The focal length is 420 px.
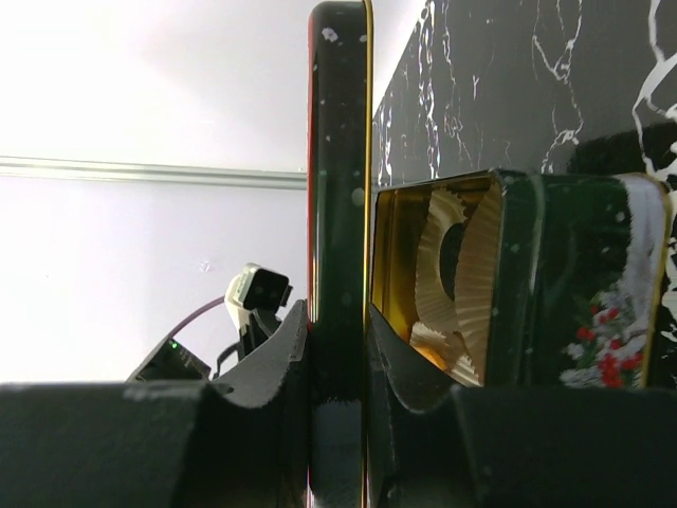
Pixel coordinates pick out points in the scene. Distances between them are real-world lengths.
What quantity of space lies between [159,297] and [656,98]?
85.6 cm

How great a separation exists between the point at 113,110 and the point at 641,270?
789 millimetres

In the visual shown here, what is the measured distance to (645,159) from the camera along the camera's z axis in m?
0.137

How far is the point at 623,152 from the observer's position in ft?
0.478

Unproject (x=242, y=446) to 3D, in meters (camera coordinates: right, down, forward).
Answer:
(-0.012, 0.022, 0.048)

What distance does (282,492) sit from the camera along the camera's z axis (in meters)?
0.071

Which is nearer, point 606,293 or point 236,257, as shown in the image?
point 606,293

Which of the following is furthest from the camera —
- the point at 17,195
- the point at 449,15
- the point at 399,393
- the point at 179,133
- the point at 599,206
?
the point at 17,195

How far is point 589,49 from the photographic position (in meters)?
0.164

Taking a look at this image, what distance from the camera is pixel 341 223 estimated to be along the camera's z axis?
104 mm

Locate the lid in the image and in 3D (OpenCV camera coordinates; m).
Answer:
(339,158), at (-0.001, -0.025, 0.103)

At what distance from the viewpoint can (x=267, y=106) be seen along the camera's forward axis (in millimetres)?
665

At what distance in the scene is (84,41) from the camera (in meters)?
0.539

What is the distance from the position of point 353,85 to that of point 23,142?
968mm

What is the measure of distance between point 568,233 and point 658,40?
2.84 inches

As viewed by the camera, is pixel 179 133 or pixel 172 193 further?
pixel 172 193

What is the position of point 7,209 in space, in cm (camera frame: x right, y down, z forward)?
(-66.9, -9.9, 81.8)

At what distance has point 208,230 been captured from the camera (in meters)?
0.862

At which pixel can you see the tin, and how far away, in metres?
(529,276), 0.128 metres
